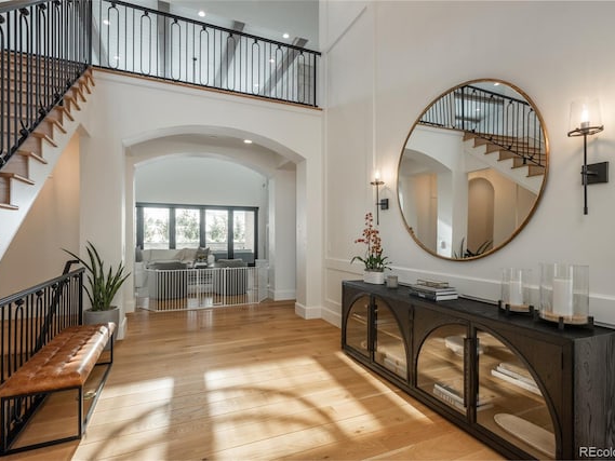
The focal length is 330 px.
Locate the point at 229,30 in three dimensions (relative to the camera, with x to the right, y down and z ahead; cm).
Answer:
(-103, -265, 439)

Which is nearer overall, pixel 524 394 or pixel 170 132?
pixel 524 394

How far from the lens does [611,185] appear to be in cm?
181

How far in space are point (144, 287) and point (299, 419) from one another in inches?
197

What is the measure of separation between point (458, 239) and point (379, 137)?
1.59m

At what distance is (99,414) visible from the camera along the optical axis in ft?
7.46

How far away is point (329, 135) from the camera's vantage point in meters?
4.94

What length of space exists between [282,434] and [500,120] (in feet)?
8.64

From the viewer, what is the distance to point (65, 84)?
2961mm

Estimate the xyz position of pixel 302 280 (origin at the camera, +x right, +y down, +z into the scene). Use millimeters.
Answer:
(-83, 756, 5046)

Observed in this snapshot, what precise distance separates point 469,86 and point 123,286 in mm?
4526

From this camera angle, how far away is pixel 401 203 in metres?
3.40

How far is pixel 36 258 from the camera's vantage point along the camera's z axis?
474 centimetres

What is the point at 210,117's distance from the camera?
4364 mm

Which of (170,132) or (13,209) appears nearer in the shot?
(13,209)

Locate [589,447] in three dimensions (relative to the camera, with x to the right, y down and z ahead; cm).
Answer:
(135, 104, 161)

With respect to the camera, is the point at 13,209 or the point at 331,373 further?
the point at 331,373

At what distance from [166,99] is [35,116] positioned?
185 cm

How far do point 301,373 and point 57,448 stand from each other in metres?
1.75

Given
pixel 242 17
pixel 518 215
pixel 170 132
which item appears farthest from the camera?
pixel 242 17

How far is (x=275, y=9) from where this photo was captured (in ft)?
19.3

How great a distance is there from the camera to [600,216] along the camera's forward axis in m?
1.85

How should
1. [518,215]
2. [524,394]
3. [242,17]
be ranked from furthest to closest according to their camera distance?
[242,17], [518,215], [524,394]
